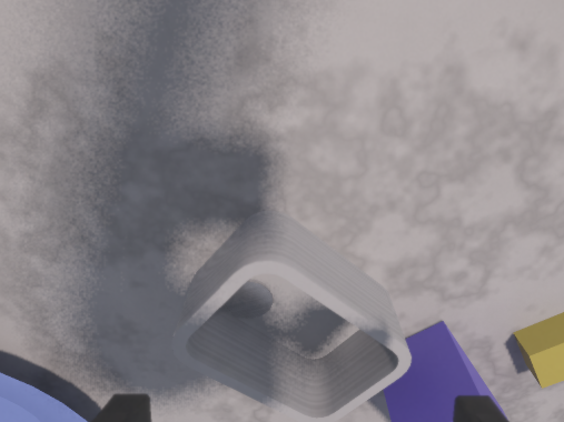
Query: How far does the hand have to reach forward to get level with the coin at (250, 300)?
Result: around 8.6cm
Query: You're trying to reach the block at (433, 412). Move left or right?
Result: right
Query: Please estimate how far the block at (433, 412) lies ahead of the gripper tips along its pointing axis.
Result: around 6.4cm
Query: Exercise: find the lateral displacement from the fingertips to the tray at (296, 330).
Result: left by 0.4cm
Query: Which way must you shift to be aligned with the coin at (250, 300): left or right?
Result: left
